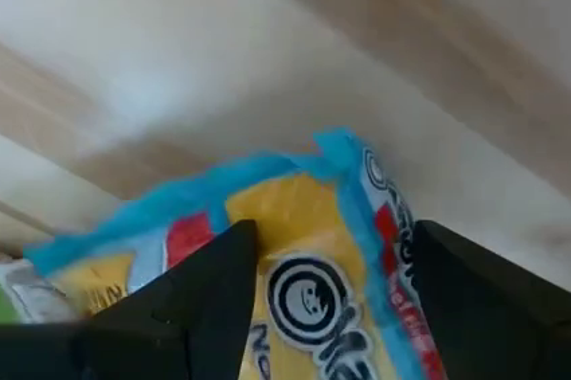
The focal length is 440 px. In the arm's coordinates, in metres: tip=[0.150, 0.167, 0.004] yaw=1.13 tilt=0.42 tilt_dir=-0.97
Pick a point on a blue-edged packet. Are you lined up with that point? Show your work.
Blue-edged packet: pixel (305, 255)
Where the gripper would land: (339, 238)
Error right in the image ≈ -0.007 m
Error up in the image ≈ 0.006 m (measured parallel to the ground, though from here the point appears below the landing spot)
Image right, in the arm's axes = (cos(yaw), sin(yaw)) = (cos(1.13), sin(1.13)) = (0.427, 0.904)
Image up, in the arm's axes = (-sin(yaw), cos(yaw)) = (-0.904, 0.427)
Move = error right × image right + error up × image up = -0.007 × (0.427, 0.904) + 0.006 × (-0.904, 0.427) = (-0.008, -0.004) m
Goal = tip + move = (0.150, 0.167) + (-0.008, -0.004) = (0.142, 0.163) m
Length of the move = √((-0.008)² + (-0.004)²) = 0.009 m
Lined up (within 0.02 m)? 0.009 < 0.02, so yes
